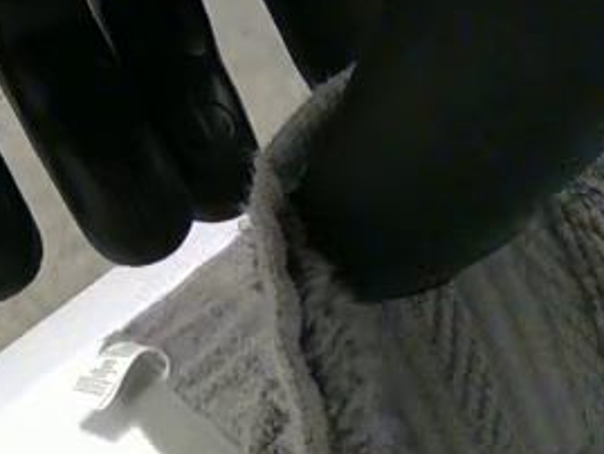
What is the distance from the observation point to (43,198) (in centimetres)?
63.4

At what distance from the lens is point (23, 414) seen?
1.567 ft

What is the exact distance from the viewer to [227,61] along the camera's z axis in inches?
26.32

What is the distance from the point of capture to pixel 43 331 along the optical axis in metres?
0.614

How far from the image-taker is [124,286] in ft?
1.944
